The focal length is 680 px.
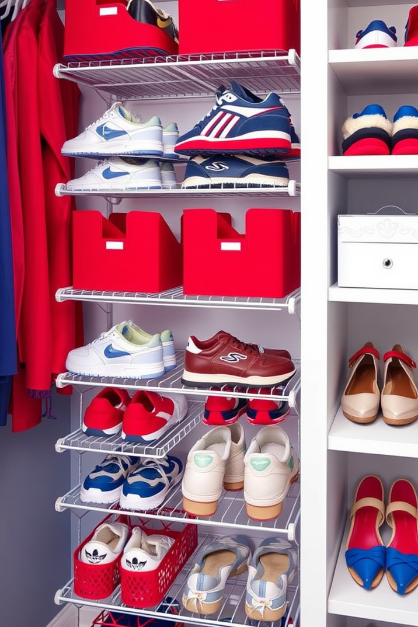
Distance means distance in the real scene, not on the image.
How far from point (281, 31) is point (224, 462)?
114 cm

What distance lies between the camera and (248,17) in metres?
1.67

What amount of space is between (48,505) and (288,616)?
0.94m

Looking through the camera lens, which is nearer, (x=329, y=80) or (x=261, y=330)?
(x=329, y=80)

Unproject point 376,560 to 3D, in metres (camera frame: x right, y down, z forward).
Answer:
(0.41, 0.60, 1.68)

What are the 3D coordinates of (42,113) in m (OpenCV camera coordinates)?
(-0.48, -0.57, 1.92)

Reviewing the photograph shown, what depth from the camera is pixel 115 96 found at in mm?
2232

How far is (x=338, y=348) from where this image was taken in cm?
180

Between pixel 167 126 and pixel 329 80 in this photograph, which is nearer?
pixel 329 80

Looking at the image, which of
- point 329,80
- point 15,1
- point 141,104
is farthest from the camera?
point 141,104

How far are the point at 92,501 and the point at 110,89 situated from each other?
49.9 inches

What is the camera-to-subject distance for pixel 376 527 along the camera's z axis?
1.80 m

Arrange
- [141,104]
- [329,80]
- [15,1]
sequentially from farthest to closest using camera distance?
1. [141,104]
2. [15,1]
3. [329,80]

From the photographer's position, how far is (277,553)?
81.6 inches

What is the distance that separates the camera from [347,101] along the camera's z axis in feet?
6.49

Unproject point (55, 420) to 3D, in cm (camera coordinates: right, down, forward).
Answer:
(-53, 37, 241)

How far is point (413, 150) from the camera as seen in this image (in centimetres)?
151

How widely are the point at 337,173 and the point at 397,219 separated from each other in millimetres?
235

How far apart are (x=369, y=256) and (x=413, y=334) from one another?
51 cm

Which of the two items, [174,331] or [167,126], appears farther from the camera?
[174,331]

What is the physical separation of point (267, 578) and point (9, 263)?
1.13 m

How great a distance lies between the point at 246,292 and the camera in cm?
179

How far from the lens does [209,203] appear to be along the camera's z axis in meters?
2.22
